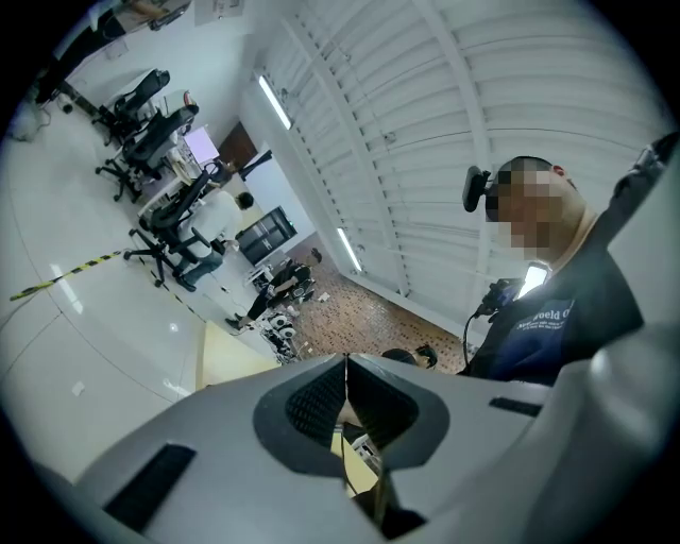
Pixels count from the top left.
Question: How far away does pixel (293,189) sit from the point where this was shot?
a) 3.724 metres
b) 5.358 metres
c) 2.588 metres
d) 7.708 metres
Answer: a

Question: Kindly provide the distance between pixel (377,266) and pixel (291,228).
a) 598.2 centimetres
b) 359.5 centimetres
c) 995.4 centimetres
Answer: a

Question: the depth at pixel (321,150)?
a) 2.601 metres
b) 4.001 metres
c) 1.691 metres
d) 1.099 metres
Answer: a

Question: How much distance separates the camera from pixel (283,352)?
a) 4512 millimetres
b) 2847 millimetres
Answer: b

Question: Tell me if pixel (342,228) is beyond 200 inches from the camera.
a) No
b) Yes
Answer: a

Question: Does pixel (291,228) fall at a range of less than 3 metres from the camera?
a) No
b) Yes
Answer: a

